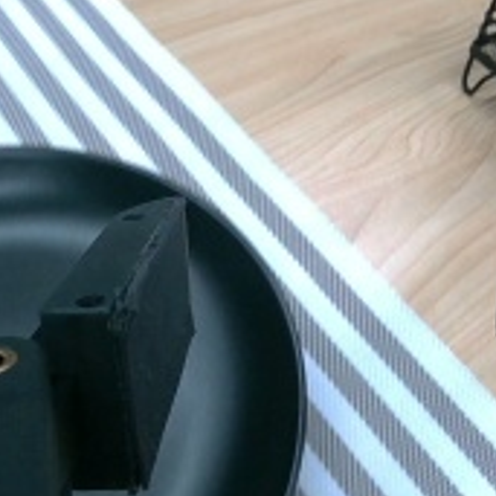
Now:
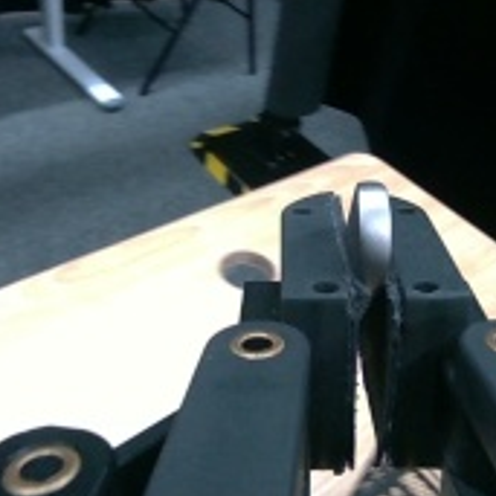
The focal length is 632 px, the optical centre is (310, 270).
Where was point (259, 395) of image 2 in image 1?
on the gripper
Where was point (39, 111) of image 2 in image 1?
out of view
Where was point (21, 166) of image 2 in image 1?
out of view
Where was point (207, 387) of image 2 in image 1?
on the gripper
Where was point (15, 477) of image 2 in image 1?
on the gripper
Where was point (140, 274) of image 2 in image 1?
out of view
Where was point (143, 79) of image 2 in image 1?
out of view
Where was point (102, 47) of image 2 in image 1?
out of view
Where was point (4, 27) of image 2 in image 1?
out of view
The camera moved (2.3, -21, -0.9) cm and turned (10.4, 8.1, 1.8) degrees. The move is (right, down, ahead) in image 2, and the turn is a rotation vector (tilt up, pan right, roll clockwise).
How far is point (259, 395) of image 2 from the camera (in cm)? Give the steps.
Match in image 1: it moves with the camera, so can't triangulate
Depth by eye ≈ 6.8 cm
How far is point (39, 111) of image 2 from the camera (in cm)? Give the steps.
Match in image 1: out of view, so can't triangulate
Depth by eye ≈ 179.2 cm
